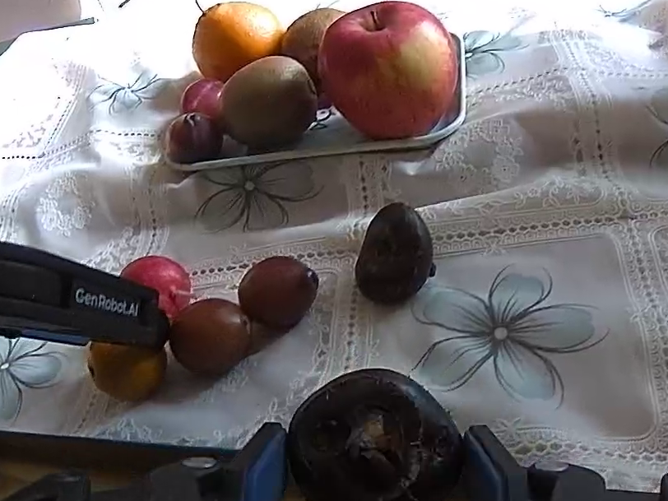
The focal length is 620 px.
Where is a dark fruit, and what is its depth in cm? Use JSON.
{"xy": [371, 445], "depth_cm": 12.2}
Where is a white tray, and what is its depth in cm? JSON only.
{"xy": [330, 136], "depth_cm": 35.2}
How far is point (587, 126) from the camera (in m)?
0.31
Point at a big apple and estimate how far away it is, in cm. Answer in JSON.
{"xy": [389, 62], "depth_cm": 29.1}
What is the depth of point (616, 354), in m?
0.23
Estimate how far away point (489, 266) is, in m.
0.28
